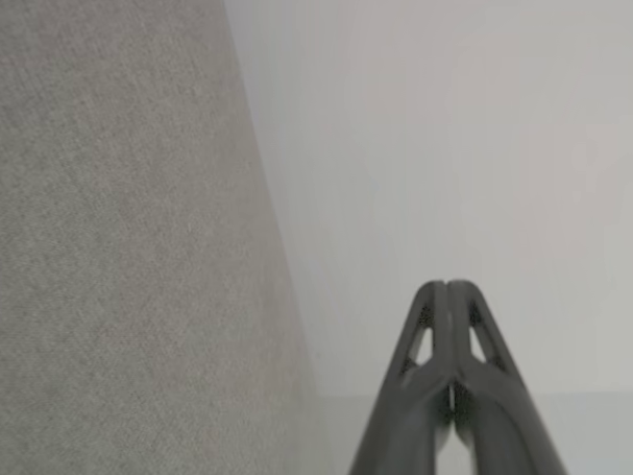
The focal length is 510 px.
<question>Need the closer of the spot at pixel x=19, y=414 and the spot at pixel x=196, y=408 to the camera.</question>
<answer>The spot at pixel x=19, y=414</answer>
<question>Need the closer of the spot at pixel x=227, y=383 and the spot at pixel x=174, y=74 to the camera.</question>
<answer>The spot at pixel x=174, y=74</answer>
<question>Need the closer of the spot at pixel x=10, y=129 and the spot at pixel x=96, y=54 to the camera.</question>
<answer>The spot at pixel x=10, y=129</answer>
<question>Along the viewing direction, how far away is the spot at pixel x=58, y=334? A rough figure will do.</question>
<answer>215 mm</answer>
<question>How far apart, point to point, are the spot at pixel x=96, y=54 and the spot at pixel x=58, y=334? A rough figure will do.</question>
<answer>112 mm</answer>
<question>Judging from the image, how far is the spot at pixel x=174, y=74 from the spot at pixel x=227, y=383? A rough figure will do.</question>
<answer>184 mm</answer>
<question>What's the length of the vector from the spot at pixel x=10, y=129 to the spot at pixel x=196, y=408? A rough figure will do.</question>
<answer>173 mm</answer>
